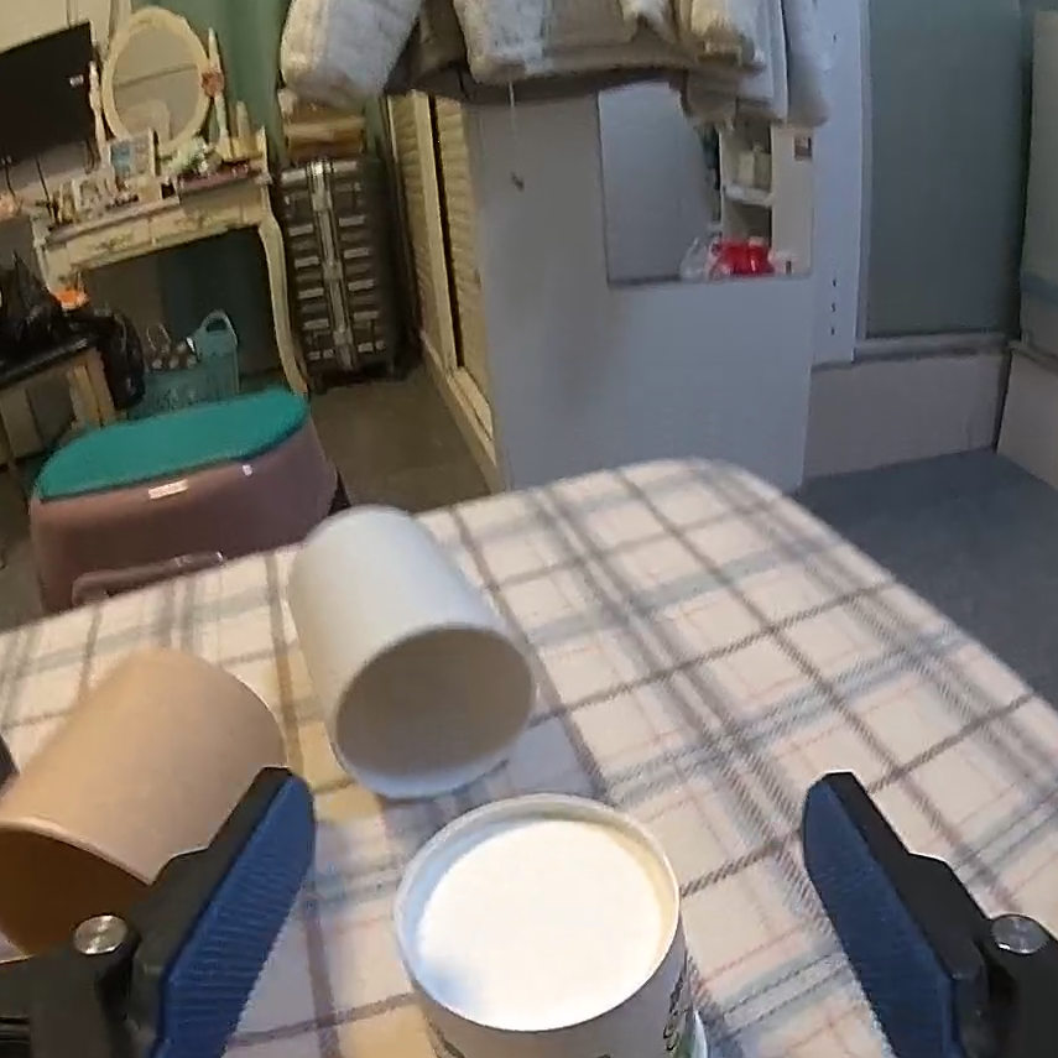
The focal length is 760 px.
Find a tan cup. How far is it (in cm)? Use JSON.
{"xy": [167, 740], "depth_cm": 19.0}
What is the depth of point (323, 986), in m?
0.197
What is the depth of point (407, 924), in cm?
13.0
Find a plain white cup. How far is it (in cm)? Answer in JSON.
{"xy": [422, 679], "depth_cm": 23.8}
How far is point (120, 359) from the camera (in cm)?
148.2
